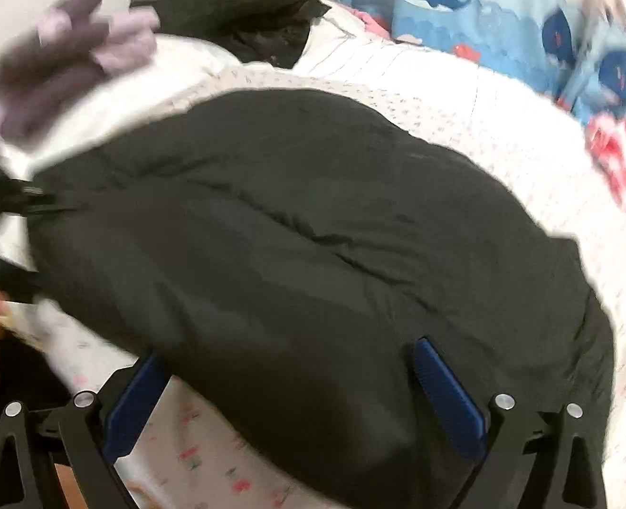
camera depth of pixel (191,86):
44.2 centimeters
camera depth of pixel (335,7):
68.6 centimeters
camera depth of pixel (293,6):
55.4 centimeters
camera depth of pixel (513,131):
50.1 centimeters
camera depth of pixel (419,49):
71.6 centimeters
